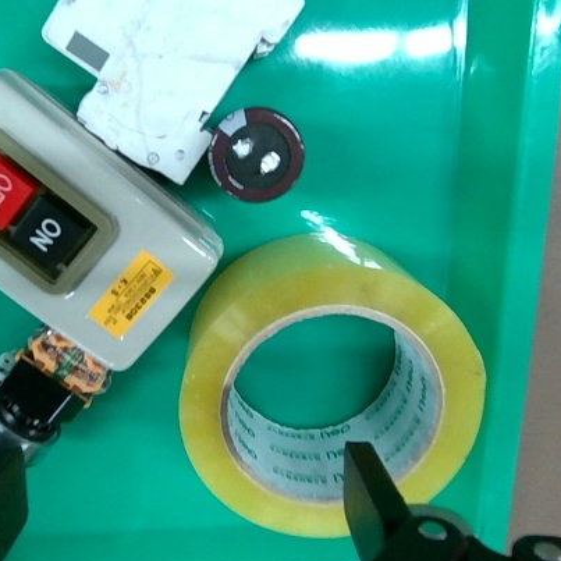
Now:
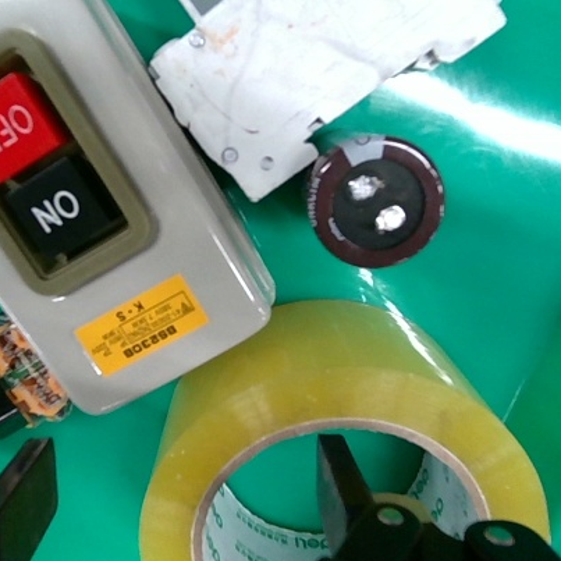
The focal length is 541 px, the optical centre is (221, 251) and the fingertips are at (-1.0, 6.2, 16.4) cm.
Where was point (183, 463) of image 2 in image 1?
[196, 385]
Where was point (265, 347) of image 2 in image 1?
[231, 286]
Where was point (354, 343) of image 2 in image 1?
[292, 260]
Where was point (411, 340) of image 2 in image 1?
[340, 246]
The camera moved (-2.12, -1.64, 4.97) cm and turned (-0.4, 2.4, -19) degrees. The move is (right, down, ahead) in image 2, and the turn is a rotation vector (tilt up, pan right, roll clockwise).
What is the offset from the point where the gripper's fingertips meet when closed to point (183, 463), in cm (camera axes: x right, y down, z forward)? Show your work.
Same point in image 1: (196, 385)
Lens distortion: small
Corrected for the turn = (196, 385) rotated by (0.4, -2.4, 19) degrees = (132, 362)
Shift in y = 362 - 463 = -101 px
Pixels from centre = 362 - 251 = 111 px
Depth = (focal length * move down - pixels from centre * move ahead) / shift = (541 * (-1.64) - 111 * 4.97) / (-101) = (-887.24 - 551.67) / (-101) = -1438.91 / (-101) = 14.2 cm
Right of the camera = (x - centre x) * depth / focal length = (183 - 221) * 14.2 / 541 = -1.0 cm
Down from the camera = (y - centre y) * depth / focal length = (463 - 251) * 14.2 / 541 = 5.6 cm
From the fingertips = (right, down, depth) - fingertips = (-1.0, 5.6, 14.2) - (-1.0, 6.2, 16.4) = (0.0, -0.6, -2.2) cm
Between the fingers? yes
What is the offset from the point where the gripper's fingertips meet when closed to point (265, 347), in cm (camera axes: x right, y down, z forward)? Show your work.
Same point in image 1: (231, 286)
Lens distortion: small
Corrected for the turn = (231, 286) rotated by (0.4, -2.4, 19) degrees = (197, 280)
Shift in x = 197 - 265 = -68 px
Pixels from centre = 197 - 221 = -24 px
Depth = (focal length * move right - pixels from centre * move ahead) / shift = (541 * (-2.12) - (-24) * 4.97) / (-68) = (-1146.92 - (-119.28)) / (-68) = -1027.64 / (-68) = 15.1 cm
Right of the camera = (x - centre x) * depth / focal length = (265 - 221) * 15.1 / 541 = 1.2 cm
Down from the camera = (y - centre y) * depth / focal length = (347 - 251) * 15.1 / 541 = 2.7 cm
From the fingertips = (right, down, depth) - fingertips = (1.2, 2.7, 15.1) - (-1.0, 6.2, 16.4) = (2.2, -3.5, -1.3) cm
Between the fingers? no
